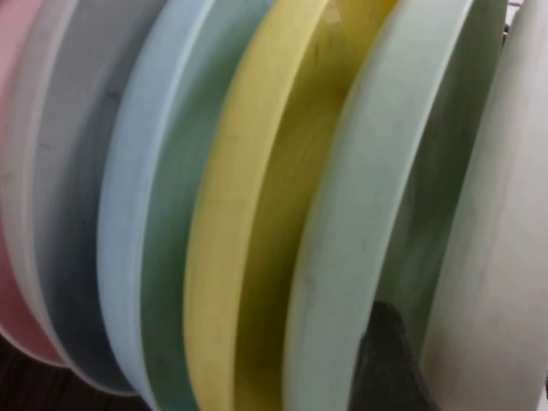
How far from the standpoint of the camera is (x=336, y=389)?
0.325ft

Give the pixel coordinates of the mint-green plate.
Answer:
(377, 171)

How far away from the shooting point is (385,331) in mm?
97

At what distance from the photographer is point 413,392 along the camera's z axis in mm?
78

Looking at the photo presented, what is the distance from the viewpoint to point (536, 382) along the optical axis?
91 mm

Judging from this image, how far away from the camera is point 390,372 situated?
83mm

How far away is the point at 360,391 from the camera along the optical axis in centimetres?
7.8

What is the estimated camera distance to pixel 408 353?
90mm

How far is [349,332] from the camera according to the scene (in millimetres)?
95

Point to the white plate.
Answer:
(505, 257)
